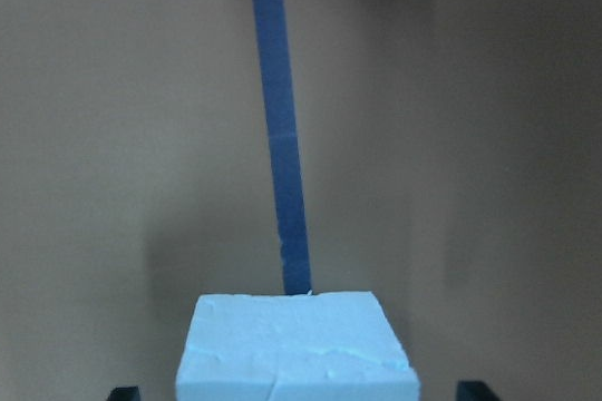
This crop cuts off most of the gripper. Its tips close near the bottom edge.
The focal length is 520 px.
Seen from the camera, the block @ <297, 387> lies at a depth of 0.128 meters.
